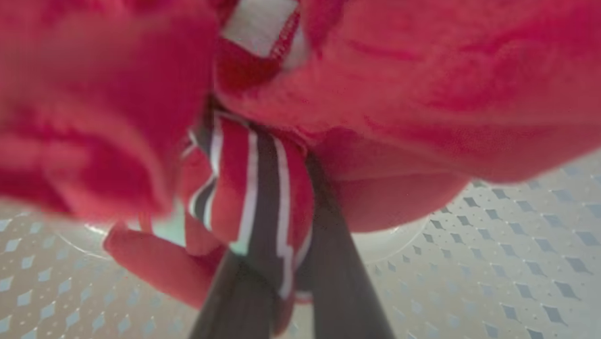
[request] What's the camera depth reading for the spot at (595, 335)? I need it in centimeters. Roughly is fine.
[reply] 14 cm
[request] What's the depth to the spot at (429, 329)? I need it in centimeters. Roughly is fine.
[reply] 21 cm
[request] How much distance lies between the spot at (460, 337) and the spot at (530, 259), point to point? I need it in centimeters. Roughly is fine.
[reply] 6 cm
